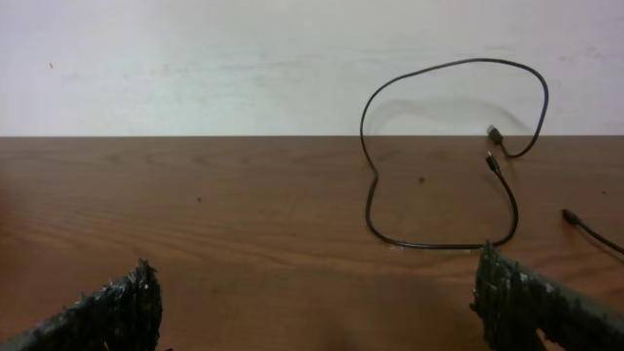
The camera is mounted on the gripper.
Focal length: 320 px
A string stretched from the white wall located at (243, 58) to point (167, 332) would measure 472 mm.
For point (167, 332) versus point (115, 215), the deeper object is point (115, 215).
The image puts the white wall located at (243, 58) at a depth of 589 mm.
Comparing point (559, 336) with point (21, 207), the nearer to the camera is point (559, 336).
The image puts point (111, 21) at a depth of 601 mm.
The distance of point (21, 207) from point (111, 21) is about 371 mm.
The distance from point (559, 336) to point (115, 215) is 510 mm.
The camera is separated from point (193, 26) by 577 mm.
